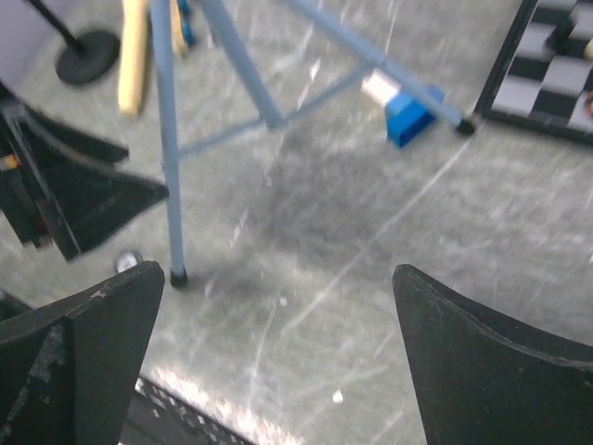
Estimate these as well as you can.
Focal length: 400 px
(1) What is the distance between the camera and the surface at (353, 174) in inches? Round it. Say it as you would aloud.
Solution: eighteen inches
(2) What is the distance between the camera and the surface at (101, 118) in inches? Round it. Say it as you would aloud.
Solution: twenty-three inches
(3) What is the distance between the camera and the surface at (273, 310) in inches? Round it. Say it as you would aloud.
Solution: seventeen inches
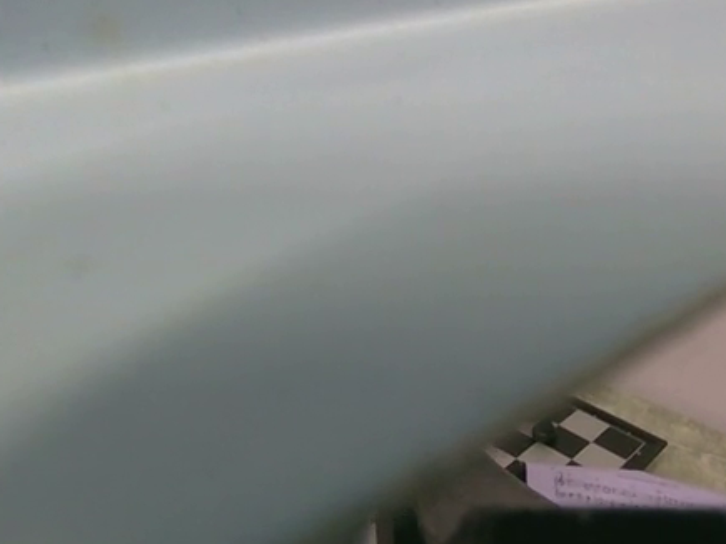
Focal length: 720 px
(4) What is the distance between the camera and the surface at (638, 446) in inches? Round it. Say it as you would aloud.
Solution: twenty-six inches
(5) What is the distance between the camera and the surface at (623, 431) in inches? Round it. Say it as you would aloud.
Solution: twenty-seven inches
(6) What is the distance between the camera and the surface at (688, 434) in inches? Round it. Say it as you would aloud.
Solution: twenty-eight inches
